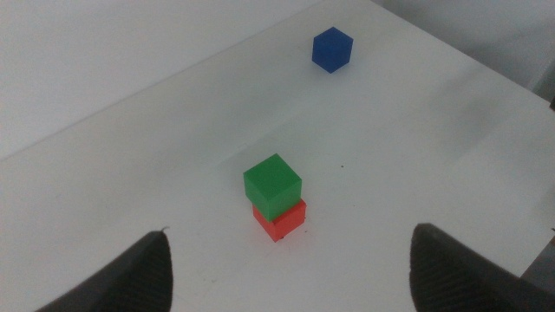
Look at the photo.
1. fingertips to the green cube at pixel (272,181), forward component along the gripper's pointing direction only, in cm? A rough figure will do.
About 30 cm.
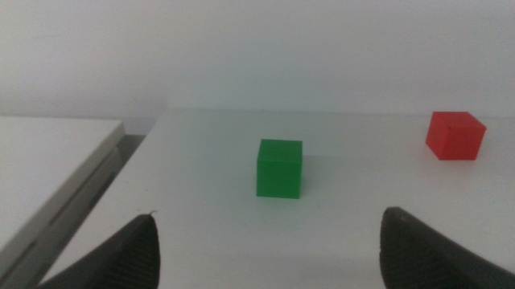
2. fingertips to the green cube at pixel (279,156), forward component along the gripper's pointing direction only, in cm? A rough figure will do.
About 27 cm.
